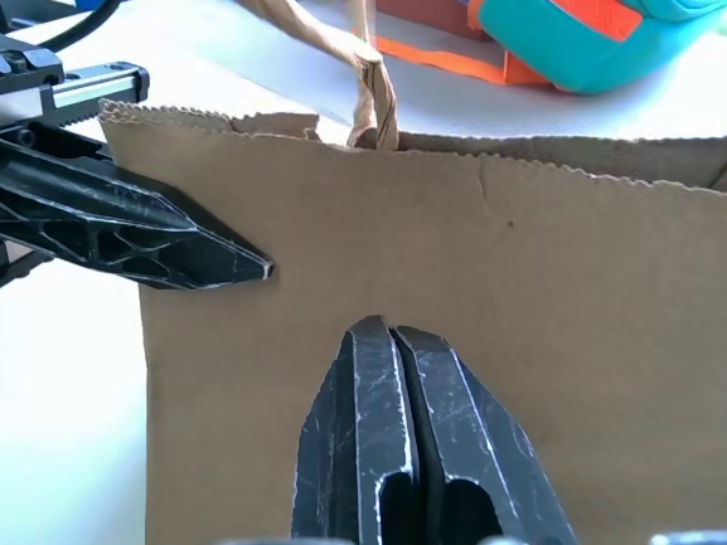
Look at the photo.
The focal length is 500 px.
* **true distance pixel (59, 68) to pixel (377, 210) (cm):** 11.0
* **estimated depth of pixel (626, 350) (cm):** 10.0
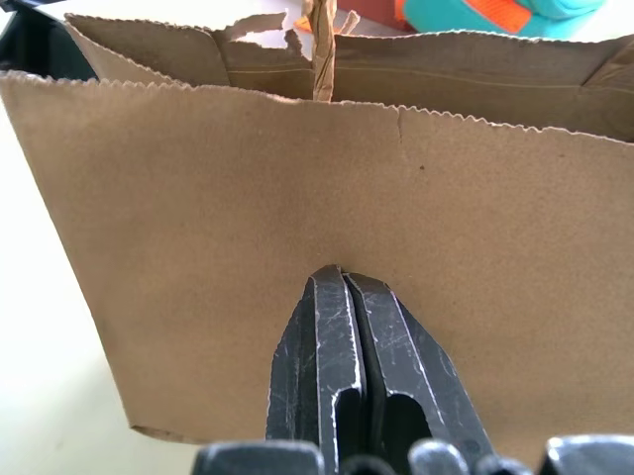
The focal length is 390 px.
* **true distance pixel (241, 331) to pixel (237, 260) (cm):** 2.4
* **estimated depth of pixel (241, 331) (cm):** 11.5
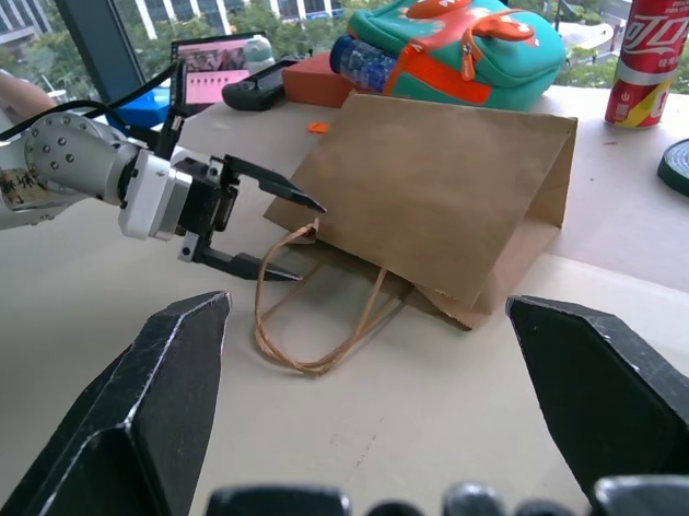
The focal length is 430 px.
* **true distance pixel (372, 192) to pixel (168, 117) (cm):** 15.0
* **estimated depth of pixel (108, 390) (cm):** 6.1
